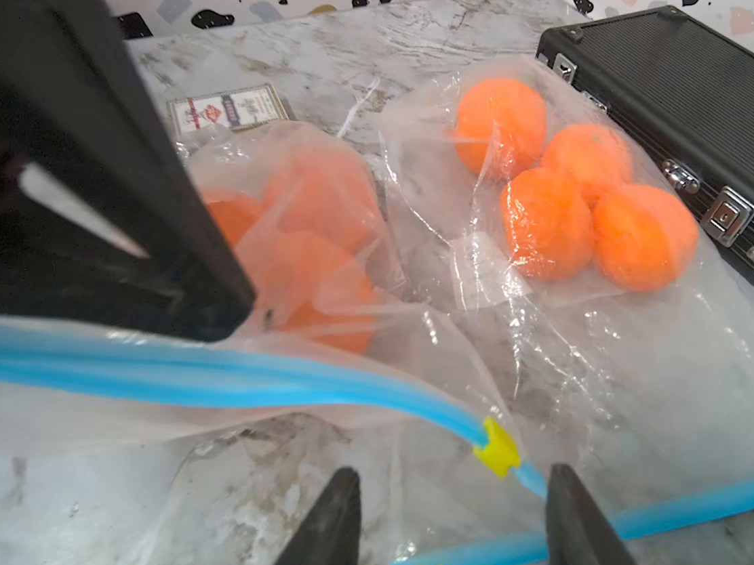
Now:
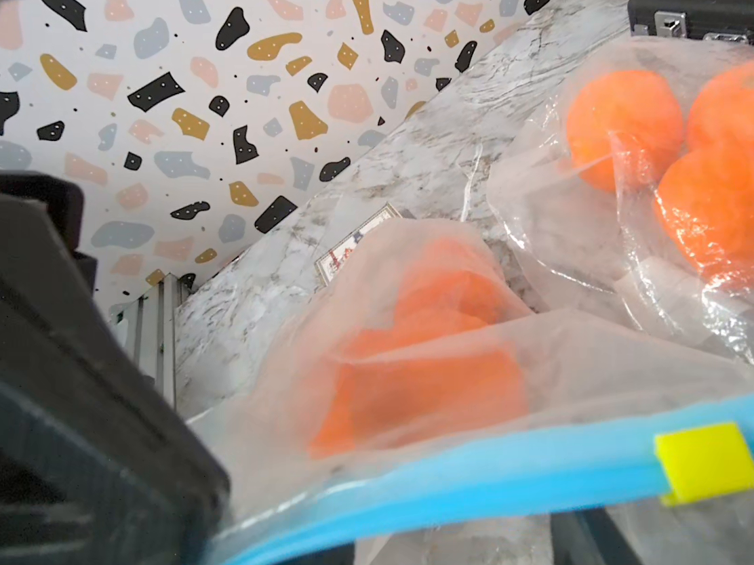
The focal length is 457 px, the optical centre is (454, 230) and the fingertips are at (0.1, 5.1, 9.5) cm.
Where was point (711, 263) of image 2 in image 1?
[524, 248]
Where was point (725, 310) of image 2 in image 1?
[518, 285]
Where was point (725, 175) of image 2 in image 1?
[557, 193]
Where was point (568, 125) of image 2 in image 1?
[464, 102]
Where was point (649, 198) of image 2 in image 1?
[502, 185]
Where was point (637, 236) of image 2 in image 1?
[481, 211]
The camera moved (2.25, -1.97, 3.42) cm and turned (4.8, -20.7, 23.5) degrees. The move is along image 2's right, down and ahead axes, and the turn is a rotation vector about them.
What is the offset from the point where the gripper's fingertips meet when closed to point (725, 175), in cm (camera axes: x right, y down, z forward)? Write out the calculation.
In image 1: (557, 193)
Lens distortion: small
Without the rotation = (557, 193) rotated by (-4.8, 20.7, -23.5) degrees = (728, 147)
Parallax in y = 147 - 175 = -28 px
Pixels from centre = 147 - 230 = -83 px
Depth = (focal length · move down - pixels from centre · move ahead) / parallax = (457 · (-1.97) - (-83) · 3.42) / (-28) = (-900.29 - (-283.86)) / (-28) = -616.43 / (-28) = 22.0 cm
Right of the camera ≈ 13.1 cm
Down from the camera ≈ -2.5 cm
Offset = (right, down, depth) - fingertips = (13.1, -2.5, 22.0) - (0.1, 5.1, 9.5) = (13.0, -7.6, 12.5) cm
If I closed now, would that point be between the fingertips? no
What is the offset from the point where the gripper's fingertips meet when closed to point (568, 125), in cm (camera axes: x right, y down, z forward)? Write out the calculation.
In image 1: (464, 102)
Lens distortion: small, but non-square pixels can throw off triangulation
Depth by eye ≈ 30.0 cm
Right of the camera ≈ 7.5 cm
Down from the camera ≈ -6.4 cm
Offset = (right, down, depth) - fingertips = (7.5, -6.4, 30.0) - (0.1, 5.1, 9.5) = (7.4, -11.5, 20.5) cm
If I closed now, would that point be between the fingertips? no
